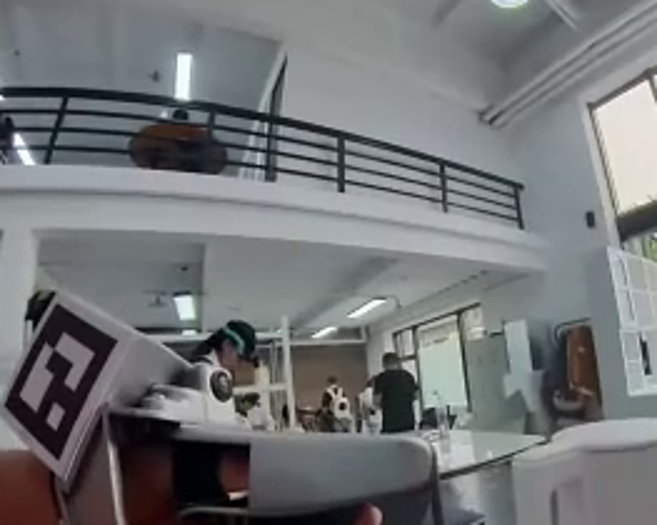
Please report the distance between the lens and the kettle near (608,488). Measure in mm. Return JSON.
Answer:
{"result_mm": 193}
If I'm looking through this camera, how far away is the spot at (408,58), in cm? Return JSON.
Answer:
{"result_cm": 429.0}
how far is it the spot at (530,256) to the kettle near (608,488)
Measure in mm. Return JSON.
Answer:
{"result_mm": 4136}
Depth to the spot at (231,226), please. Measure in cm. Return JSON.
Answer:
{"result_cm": 304.8}
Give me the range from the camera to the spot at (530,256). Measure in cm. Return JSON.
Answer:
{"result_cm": 380.2}
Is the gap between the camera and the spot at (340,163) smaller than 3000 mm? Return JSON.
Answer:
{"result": false}
